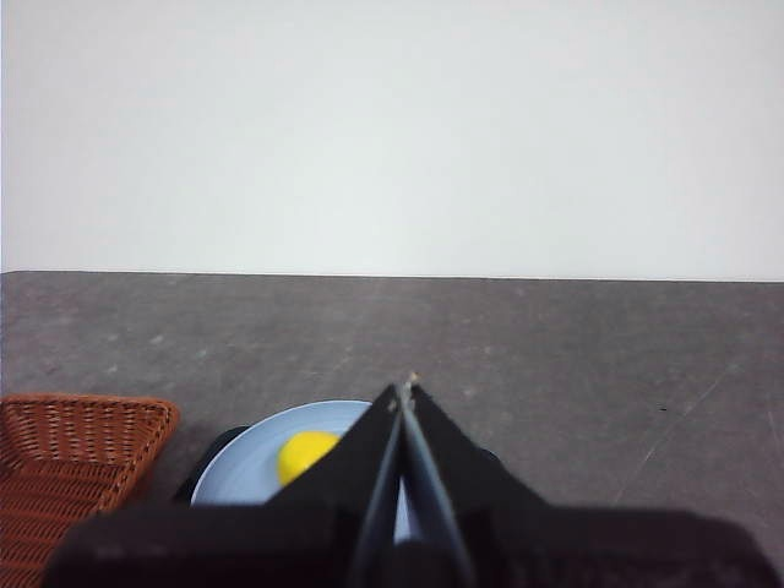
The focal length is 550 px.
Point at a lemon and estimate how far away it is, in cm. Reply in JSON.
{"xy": [306, 447], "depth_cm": 42.5}
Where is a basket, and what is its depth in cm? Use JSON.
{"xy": [77, 452], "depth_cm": 50.4}
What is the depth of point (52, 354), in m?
0.69
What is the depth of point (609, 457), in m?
0.48
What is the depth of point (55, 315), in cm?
78.5
